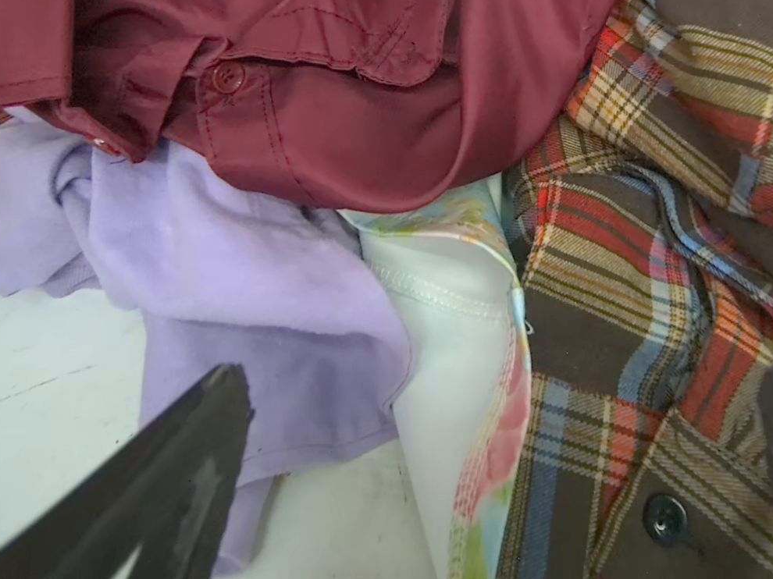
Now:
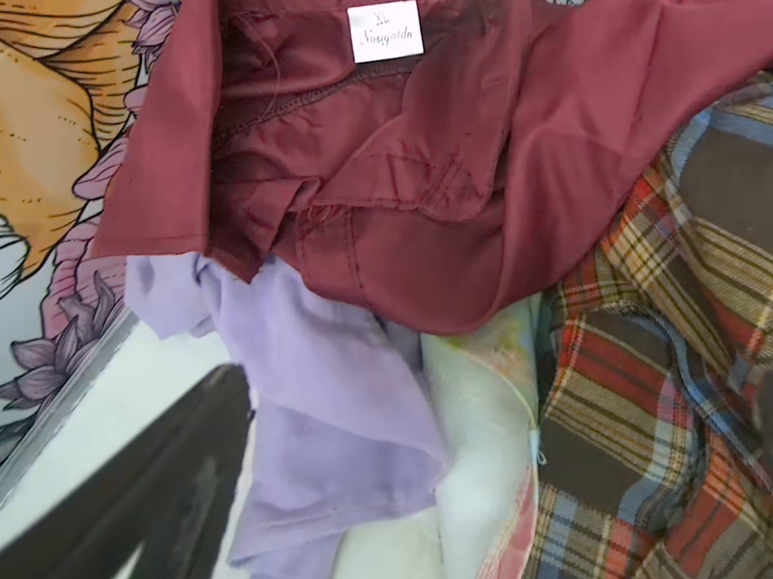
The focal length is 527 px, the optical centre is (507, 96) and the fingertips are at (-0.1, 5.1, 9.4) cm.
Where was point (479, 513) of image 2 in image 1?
[453, 411]
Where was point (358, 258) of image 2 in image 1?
[281, 128]
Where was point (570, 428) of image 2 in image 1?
[556, 294]
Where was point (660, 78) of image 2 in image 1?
out of view
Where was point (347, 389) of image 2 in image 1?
[275, 277]
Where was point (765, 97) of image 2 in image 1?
out of view
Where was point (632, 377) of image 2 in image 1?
[619, 233]
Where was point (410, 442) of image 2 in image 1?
[364, 327]
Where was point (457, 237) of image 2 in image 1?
[401, 117]
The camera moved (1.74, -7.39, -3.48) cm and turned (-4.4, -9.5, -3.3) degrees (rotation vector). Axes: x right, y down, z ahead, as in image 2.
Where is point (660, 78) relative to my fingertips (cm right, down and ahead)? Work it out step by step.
Match in image 1: out of view, so can't triangulate
Depth by eye ≈ 22.5 cm
Right of the camera = (x − centre x) × depth ÷ focal length = (660 − 507) × 22.5 ÷ 527 = 6.5 cm
Down from the camera = (y − centre y) × depth ÷ focal length = (78 − 96) × 22.5 ÷ 527 = -0.8 cm
From the fingertips = (right, down, depth) − fingertips = (6.5, -0.8, 22.5) − (-0.1, 5.1, 9.4) = (6.6, -5.9, 13.1) cm
Between the fingers? no
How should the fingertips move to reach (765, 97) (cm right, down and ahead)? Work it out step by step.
Match in image 1: out of view, so can't triangulate
Depth by eye ≈ 21.5 cm
Right of the camera = (x − centre x) × depth ÷ focal length = (765 − 507) × 21.5 ÷ 527 = 10.5 cm
Down from the camera = (y − centre y) × depth ÷ focal length = (97 − 96) × 21.5 ÷ 527 = 0.0 cm
From the fingertips = (right, down, depth) − fingertips = (10.5, 0.0, 21.5) − (-0.1, 5.1, 9.4) = (10.6, -5.1, 12.1) cm
Between the fingers? no
